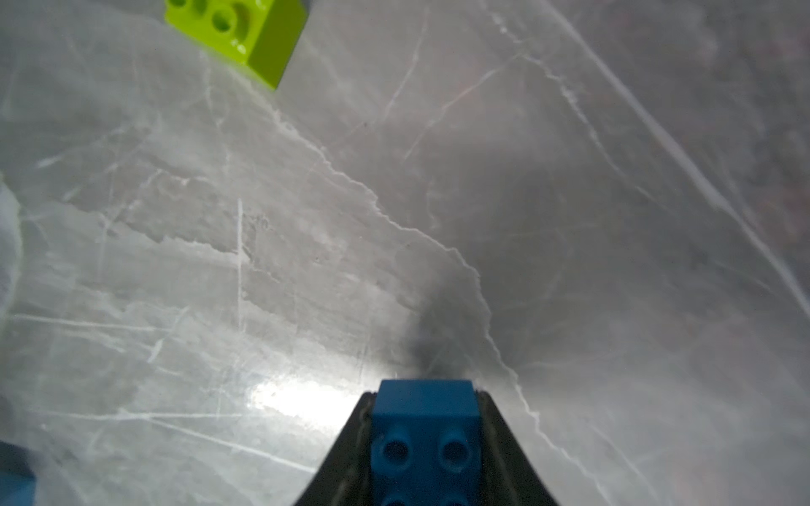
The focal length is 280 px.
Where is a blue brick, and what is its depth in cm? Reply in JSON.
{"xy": [425, 417], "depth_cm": 7.5}
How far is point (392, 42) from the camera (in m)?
0.112
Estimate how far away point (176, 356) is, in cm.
12.0
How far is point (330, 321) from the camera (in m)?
0.118
